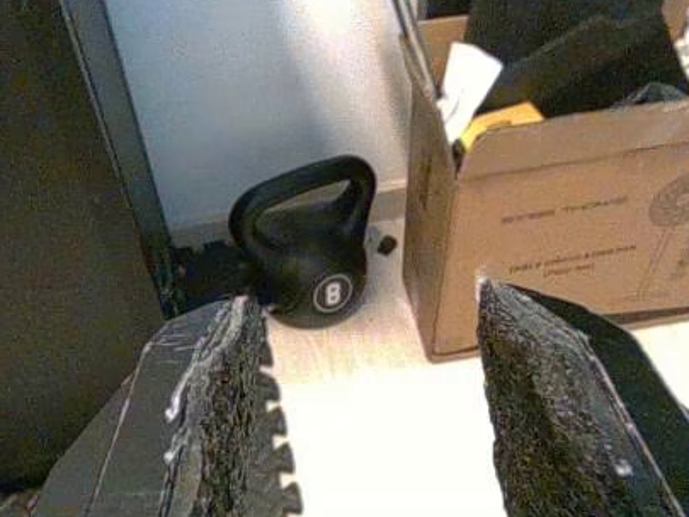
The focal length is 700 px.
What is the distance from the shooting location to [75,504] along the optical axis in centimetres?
6.4

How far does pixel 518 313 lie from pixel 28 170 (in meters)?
0.501

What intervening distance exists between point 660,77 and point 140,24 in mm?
622

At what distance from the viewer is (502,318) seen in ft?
0.321

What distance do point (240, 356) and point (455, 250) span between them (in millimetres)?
727

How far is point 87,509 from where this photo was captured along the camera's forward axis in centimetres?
6.3

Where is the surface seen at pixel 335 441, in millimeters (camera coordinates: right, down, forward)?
(-12, 232, 882)

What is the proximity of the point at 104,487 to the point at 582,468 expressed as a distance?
0.047 metres

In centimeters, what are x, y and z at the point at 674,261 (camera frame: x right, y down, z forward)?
(41.6, 0.3, 90.0)

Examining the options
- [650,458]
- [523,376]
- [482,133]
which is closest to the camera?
[650,458]

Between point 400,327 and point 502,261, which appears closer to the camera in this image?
point 502,261

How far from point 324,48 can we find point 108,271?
0.486 m

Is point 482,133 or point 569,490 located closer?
point 569,490

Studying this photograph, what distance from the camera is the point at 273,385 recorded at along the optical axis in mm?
942

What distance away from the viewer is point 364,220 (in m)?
0.980

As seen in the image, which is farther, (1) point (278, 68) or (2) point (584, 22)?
(1) point (278, 68)

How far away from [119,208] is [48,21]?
0.545ft

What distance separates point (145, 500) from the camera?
0.207 ft

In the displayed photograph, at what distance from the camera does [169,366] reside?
8.0 centimetres

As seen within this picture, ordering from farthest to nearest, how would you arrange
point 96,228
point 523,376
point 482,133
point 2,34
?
point 482,133, point 96,228, point 2,34, point 523,376

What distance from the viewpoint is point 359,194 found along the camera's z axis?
0.954 meters

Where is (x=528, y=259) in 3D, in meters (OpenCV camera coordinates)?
(0.217, 0.001, 0.840)

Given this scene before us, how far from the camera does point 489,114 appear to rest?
0.777 meters
